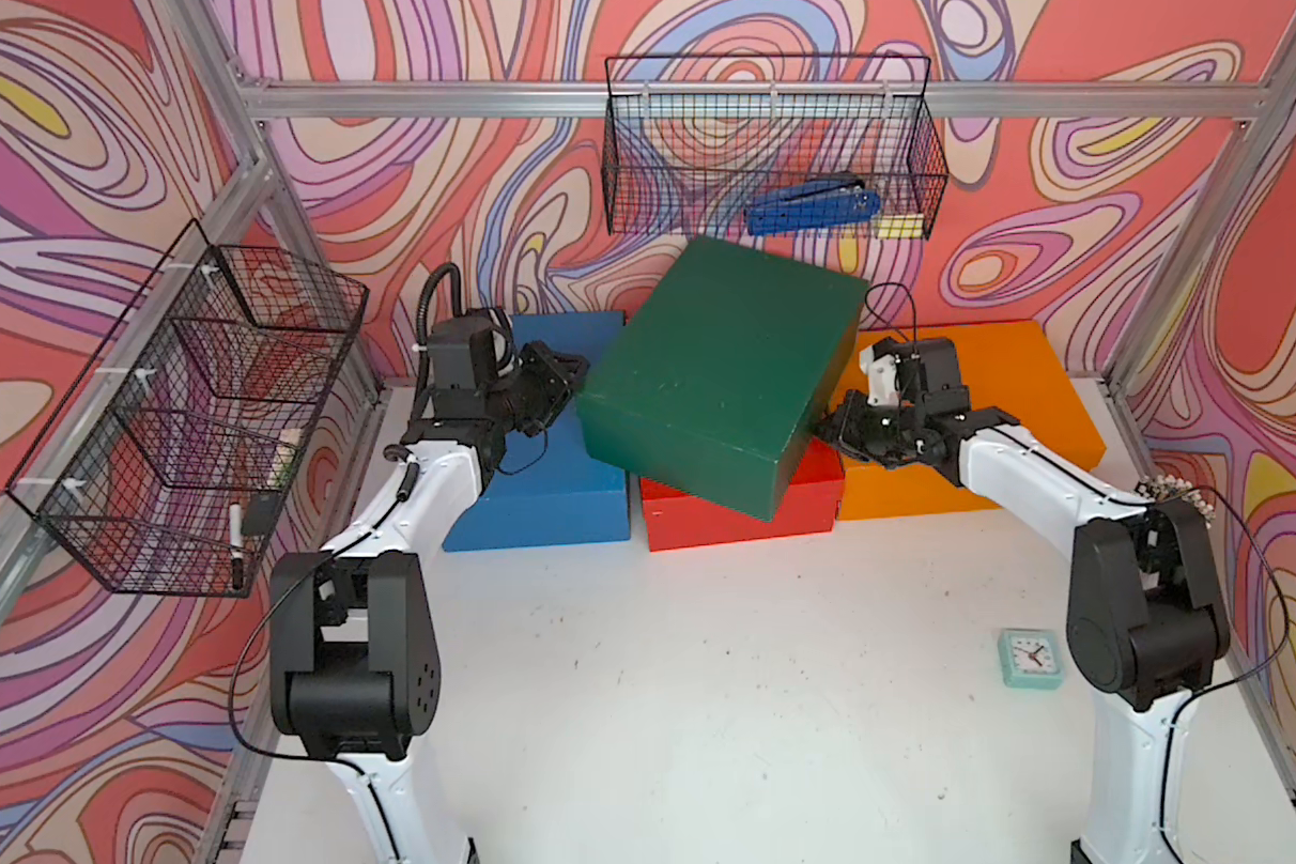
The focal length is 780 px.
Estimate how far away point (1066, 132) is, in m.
0.975
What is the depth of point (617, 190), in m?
0.916
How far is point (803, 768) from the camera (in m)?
0.862
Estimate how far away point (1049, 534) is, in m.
0.635
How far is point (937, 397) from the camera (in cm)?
79.0
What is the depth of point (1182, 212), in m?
1.048
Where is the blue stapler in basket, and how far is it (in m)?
(818, 203), 0.831 m
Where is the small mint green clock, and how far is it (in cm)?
(1031, 664), 91.1 cm
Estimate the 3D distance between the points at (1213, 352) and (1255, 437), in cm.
14.4
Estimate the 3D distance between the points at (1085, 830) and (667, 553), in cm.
56.1
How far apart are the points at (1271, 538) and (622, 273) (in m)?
0.891
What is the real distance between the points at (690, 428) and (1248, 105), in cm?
75.4
